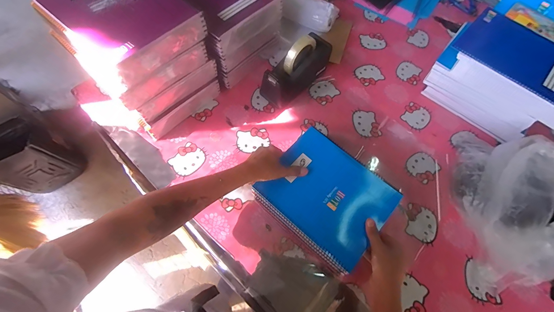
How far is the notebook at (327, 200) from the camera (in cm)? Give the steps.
Edge pixels: (253, 184), (358, 262)
Actual span ≈ 27.4 cm
Span in pixels = √((358 − 253)² + (262 − 184)²) = 131 px
Focal length ≈ 270 px
Depth = focal length × actual span ÷ span in pixels = 270 × 27.4 ÷ 131 = 56.5 cm
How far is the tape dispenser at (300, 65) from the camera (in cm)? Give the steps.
Edge pixels: (266, 99), (326, 40)
Actual span ≈ 21.8 cm
Span in pixels = √((326 − 266)² + (99 − 40)²) = 84 px
Depth = focal length × actual span ÷ span in pixels = 270 × 21.8 ÷ 84 = 70.1 cm
